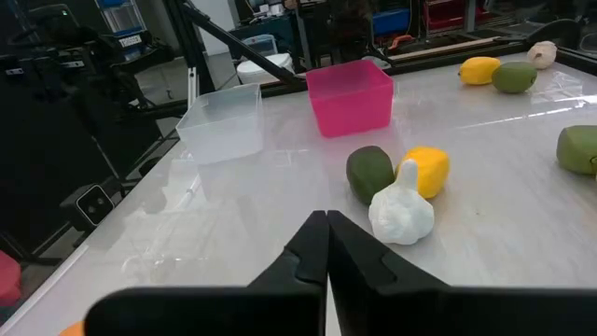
### What distance separates the spot at 431,196 from the camera? Tell me briefly.
It's 11.7 inches away.

### Has the spot at 190,37 got more than 57 inches of space between it and the camera?
no

### Estimate how far from the lens the spot at 422,133 is. Tell me briefly.
16.9 inches.

### which one closer to camera, the spot at 566,195 or the spot at 25,248? Tell me briefly.
The spot at 566,195 sits closer.

### distance camera the spot at 370,274
Tell me briefly.
Approximately 2.5 inches.

### Looking at this photo, what's the depth of the spot at 20,195? Tell me briefly.
Looks like 70.7 inches.

### The spot at 566,195 from the spot at 20,195, distance? Tell me briefly.
My estimate is 96.8 inches.

